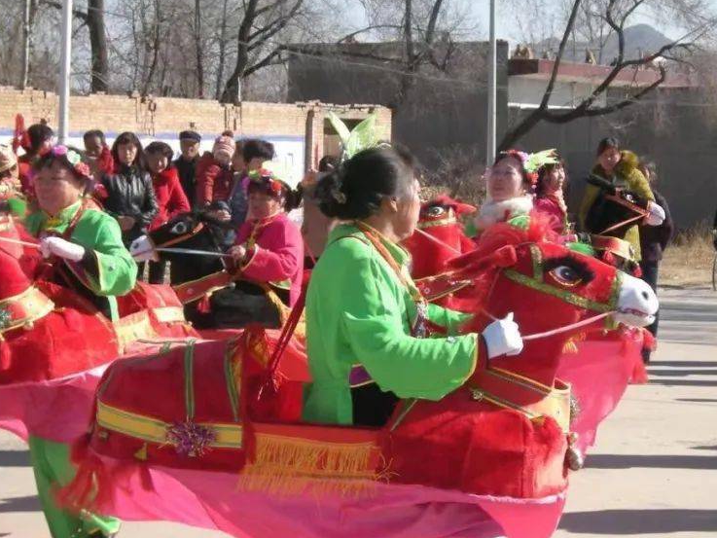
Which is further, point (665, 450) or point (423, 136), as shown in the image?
point (423, 136)

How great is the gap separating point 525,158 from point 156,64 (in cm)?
2405

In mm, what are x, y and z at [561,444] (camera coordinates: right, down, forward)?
(594, 512, 4074)

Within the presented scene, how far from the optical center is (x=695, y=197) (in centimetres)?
3616

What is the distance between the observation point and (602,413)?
312 inches

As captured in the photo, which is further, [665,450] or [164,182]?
[164,182]

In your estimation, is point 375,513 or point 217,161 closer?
point 375,513

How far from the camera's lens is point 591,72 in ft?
127

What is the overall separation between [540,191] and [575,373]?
2.40 metres

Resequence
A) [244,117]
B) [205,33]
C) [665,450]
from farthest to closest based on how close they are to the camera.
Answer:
[205,33] → [244,117] → [665,450]

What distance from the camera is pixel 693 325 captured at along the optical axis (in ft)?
55.2

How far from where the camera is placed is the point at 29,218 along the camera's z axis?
6.42 meters

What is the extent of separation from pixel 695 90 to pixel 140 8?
46.5ft

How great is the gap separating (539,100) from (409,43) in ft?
19.2

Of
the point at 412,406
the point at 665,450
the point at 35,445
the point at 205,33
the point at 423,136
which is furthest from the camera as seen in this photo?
the point at 423,136

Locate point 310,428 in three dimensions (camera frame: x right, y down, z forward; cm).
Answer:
(-14, 46, 407)

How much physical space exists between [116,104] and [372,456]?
771 inches

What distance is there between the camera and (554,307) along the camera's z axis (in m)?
4.10

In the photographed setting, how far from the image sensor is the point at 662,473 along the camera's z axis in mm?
7883

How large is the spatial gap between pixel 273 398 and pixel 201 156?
818 centimetres

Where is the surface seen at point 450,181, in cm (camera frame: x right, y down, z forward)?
(233, -221, 3510)

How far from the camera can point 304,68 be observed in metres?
36.1

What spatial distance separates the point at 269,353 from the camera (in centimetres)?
434
